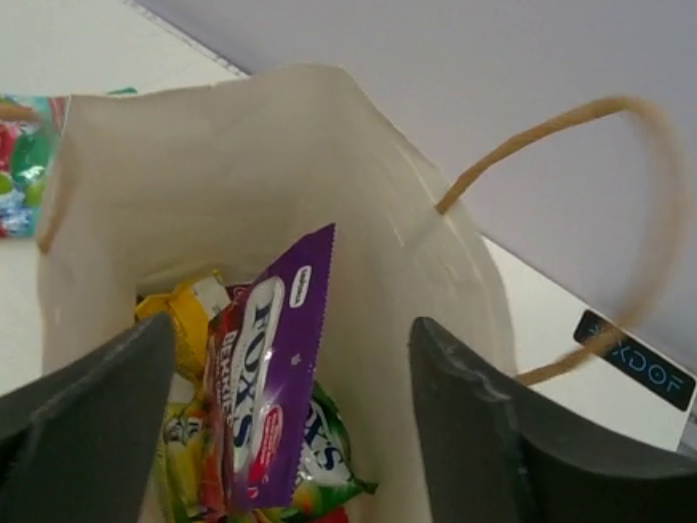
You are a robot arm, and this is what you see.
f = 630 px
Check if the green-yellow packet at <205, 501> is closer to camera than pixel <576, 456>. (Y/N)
N
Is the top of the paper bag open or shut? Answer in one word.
Open
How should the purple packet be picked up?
Pinch it gently near its raised top end and lift it straight up so the wrapper doesn't tear.
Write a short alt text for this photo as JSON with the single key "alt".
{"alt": "A gripper above a white paper bag holding colourful sweet packets"}
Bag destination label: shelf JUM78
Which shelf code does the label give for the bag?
The label gives shelf code JUM78.
